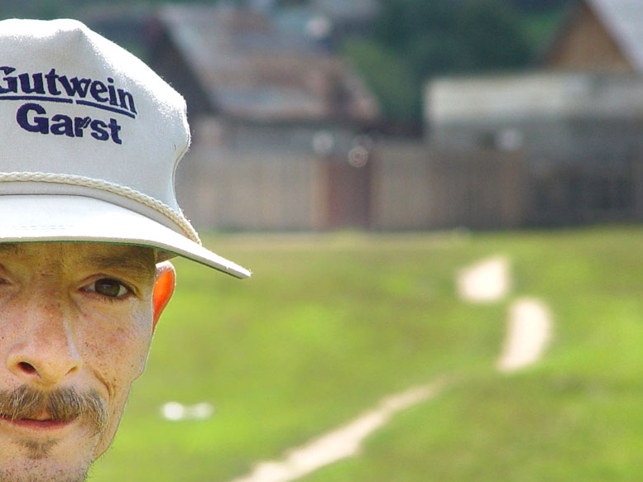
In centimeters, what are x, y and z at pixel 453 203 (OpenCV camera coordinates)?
(356, -100, 4281)

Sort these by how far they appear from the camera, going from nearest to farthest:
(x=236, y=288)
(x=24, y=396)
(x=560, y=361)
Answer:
(x=24, y=396) < (x=560, y=361) < (x=236, y=288)

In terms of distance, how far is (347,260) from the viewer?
31633mm

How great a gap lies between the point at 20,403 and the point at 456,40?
2595 inches

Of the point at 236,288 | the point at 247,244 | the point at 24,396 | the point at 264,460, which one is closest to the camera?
the point at 24,396

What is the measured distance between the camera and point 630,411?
19.4 metres

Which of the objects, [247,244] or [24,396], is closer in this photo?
[24,396]

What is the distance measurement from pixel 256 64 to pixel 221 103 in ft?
11.6

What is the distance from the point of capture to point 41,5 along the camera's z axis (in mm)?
71134

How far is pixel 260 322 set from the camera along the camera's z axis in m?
25.5

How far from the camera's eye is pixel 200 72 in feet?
171

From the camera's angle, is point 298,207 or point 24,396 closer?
point 24,396

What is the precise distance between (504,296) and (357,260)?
155 inches

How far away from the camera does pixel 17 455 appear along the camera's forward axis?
6.80ft

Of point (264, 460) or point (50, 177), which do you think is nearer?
point (50, 177)

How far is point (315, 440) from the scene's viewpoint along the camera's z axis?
19.1m

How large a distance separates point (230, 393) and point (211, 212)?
22470 millimetres

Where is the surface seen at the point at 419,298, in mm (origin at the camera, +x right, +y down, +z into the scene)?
(1725, 1026, 27991)

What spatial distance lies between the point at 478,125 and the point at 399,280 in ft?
64.5

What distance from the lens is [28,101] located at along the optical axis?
6.88 ft

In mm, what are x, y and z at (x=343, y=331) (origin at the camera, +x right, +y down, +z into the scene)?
(340, 1426, 24963)

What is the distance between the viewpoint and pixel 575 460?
17.8 metres

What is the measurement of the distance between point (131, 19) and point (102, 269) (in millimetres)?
60577
